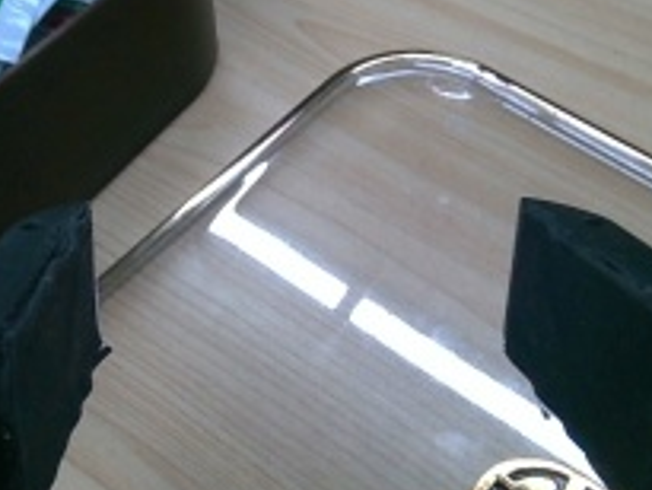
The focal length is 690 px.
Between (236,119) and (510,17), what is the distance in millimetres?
114

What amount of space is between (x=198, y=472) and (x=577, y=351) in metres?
0.12

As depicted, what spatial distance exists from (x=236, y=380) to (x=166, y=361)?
20mm

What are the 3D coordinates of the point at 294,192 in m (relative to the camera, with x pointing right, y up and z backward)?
(-0.011, 0.017, -0.219)

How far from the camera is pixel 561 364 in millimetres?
89

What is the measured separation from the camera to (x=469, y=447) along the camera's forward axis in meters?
0.18

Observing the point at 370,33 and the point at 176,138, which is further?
the point at 370,33

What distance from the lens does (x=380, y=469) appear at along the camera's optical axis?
177 mm

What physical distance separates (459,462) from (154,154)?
0.13m

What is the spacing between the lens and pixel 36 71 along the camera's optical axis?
0.537ft

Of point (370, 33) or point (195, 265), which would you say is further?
point (370, 33)

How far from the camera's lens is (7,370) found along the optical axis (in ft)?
0.21

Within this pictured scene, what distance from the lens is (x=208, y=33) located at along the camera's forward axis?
228 millimetres

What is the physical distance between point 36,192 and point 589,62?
0.636 feet

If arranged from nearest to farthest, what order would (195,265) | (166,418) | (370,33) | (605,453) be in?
(605,453) < (166,418) < (195,265) < (370,33)

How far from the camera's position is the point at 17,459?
2.59 inches

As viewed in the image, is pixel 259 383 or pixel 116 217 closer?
pixel 259 383

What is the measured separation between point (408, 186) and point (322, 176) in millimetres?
27

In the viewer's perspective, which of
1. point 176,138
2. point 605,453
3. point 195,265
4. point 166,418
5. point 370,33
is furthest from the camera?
point 370,33

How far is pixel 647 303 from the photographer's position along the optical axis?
0.07m

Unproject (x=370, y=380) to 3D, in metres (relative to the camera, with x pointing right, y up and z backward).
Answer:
(0.011, -0.035, -0.188)

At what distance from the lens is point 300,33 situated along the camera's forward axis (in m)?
0.26

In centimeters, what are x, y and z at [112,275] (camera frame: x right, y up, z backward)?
(-6.3, -0.9, -20.0)
